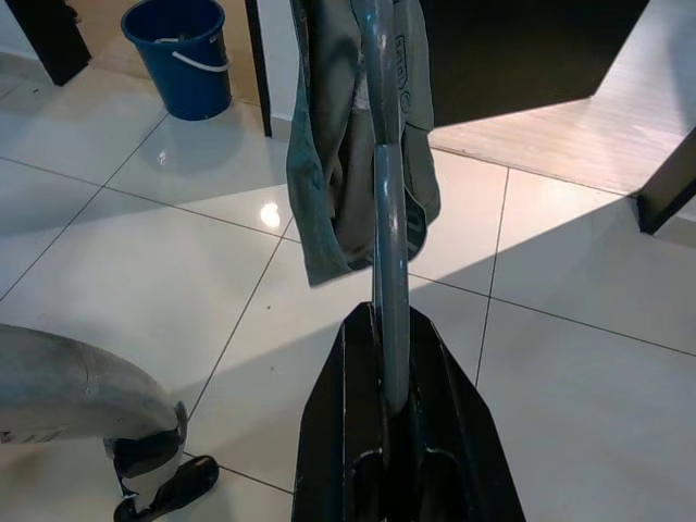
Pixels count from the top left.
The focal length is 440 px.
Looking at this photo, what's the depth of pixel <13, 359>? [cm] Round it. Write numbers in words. Thirty-five centimetres.
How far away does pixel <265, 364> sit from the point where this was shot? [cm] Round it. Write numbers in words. Ninety-six centimetres.
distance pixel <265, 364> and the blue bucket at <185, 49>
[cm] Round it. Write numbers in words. Eighty-nine centimetres.
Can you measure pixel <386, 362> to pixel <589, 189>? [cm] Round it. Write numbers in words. One hundred forty-two centimetres.
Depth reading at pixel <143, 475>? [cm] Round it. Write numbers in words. Fifty-eight centimetres.
